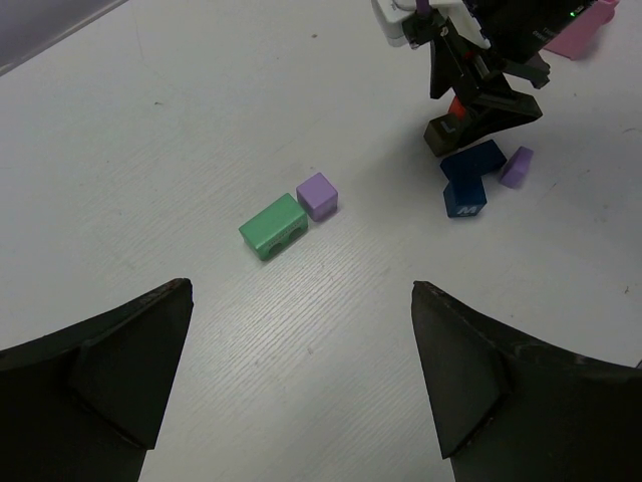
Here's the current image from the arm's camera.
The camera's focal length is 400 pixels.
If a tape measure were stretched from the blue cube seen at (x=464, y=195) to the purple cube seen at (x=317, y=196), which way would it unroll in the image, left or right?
Left.
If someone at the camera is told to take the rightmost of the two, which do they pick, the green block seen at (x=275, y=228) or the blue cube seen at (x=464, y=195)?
The blue cube.
